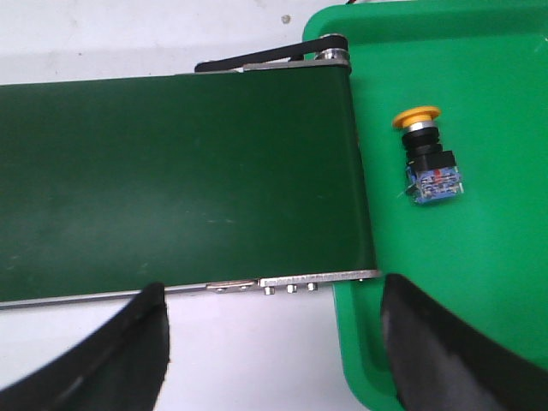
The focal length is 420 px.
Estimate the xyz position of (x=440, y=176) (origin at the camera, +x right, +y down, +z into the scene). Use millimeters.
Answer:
(131, -15, 328)

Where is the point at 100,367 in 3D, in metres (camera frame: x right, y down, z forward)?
(-0.030, 0.030, 0.074)

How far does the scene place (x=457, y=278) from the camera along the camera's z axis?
33.6 centimetres

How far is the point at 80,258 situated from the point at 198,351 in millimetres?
115

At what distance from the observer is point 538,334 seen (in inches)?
12.86

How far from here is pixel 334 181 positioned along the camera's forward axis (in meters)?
0.29

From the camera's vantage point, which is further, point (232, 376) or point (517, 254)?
point (517, 254)

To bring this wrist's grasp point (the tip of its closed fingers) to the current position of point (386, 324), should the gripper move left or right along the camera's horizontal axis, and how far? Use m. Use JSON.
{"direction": "right", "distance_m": 0.027}

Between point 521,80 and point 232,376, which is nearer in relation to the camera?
point 232,376

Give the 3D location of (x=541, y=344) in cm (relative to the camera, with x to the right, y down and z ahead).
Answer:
(20.7, 11.4, 32.5)

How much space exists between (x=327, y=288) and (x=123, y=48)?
28.2 centimetres

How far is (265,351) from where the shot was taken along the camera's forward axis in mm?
322

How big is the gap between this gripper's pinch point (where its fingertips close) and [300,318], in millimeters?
223

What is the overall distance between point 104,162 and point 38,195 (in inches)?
1.82

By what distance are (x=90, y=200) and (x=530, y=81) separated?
15.28 inches

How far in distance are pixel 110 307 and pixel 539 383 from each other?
318mm

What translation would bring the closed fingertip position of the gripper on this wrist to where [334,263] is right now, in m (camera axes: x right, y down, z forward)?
(0.038, 0.012, 0.157)

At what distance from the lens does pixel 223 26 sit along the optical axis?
1.313 feet

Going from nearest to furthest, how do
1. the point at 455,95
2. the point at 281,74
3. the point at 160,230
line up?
the point at 160,230 < the point at 281,74 < the point at 455,95

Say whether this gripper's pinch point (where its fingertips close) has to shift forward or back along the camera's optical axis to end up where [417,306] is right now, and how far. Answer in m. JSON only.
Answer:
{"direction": "back", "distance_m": 0.024}

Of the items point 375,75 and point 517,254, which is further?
point 375,75

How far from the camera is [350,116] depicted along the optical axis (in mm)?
306

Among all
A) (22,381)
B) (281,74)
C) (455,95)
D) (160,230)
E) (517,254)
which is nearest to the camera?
(22,381)

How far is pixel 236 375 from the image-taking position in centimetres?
31.7

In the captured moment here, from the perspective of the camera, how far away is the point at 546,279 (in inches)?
13.30

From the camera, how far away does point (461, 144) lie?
37.0 centimetres

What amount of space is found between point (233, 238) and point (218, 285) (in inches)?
1.23
